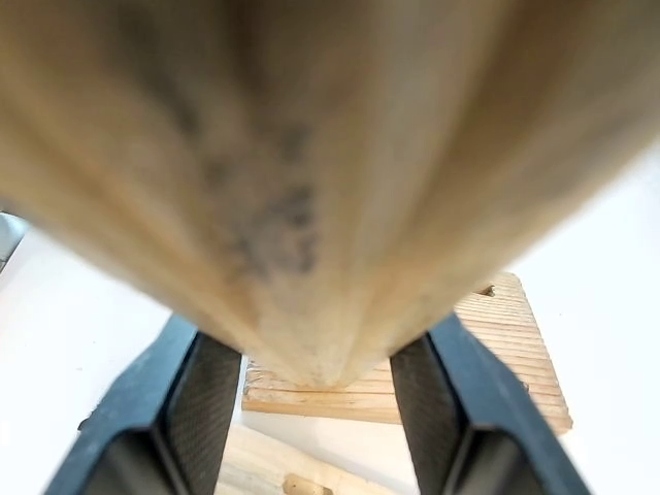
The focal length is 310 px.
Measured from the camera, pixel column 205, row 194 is 4 centimeters away.
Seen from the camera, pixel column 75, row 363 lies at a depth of 19 centimeters.
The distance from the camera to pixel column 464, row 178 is 4 centimeters.
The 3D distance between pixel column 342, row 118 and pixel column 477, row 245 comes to 3 centimeters.
